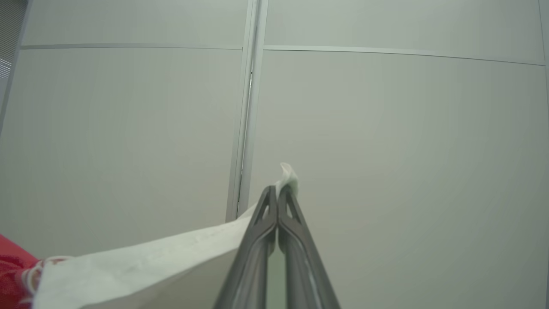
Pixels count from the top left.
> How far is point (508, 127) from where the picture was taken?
Approximately 0.647m.
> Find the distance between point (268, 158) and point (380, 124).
Approximately 0.389m.
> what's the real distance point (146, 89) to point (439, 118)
Approximately 1.045m.
